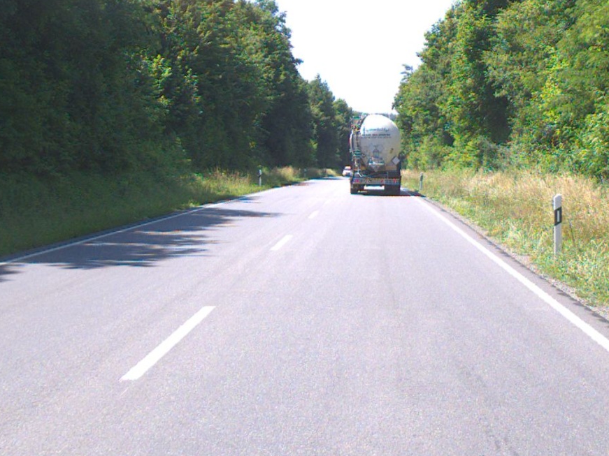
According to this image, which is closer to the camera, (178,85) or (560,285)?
(560,285)

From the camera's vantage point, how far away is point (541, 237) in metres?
22.2

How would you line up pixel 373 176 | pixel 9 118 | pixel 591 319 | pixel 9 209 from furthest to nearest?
pixel 373 176 > pixel 9 118 > pixel 9 209 > pixel 591 319

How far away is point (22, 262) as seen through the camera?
696 inches

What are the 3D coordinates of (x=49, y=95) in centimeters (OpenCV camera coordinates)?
(-751, -376, 3406)

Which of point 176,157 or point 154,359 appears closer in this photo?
point 154,359

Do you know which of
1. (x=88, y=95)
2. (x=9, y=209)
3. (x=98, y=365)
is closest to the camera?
(x=98, y=365)

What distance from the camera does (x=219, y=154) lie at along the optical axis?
256 feet

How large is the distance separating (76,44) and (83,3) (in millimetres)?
2981

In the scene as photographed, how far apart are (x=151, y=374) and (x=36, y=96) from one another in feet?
98.4

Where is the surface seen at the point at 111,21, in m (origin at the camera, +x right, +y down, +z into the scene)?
(-7.14, -7.32, 42.33)

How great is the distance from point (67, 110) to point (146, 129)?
60.1ft

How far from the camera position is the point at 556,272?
16.7 meters

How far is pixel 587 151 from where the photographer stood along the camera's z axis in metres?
33.8

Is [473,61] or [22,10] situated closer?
[22,10]

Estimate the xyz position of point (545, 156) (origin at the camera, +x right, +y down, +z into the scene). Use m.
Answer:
(10.77, -3.01, 49.69)

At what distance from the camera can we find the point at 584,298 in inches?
526

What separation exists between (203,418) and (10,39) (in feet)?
94.7

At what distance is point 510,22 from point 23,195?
30044 mm

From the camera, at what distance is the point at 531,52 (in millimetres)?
52840

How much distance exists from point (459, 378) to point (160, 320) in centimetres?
400

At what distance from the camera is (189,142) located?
6825 cm

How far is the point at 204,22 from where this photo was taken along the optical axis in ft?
248
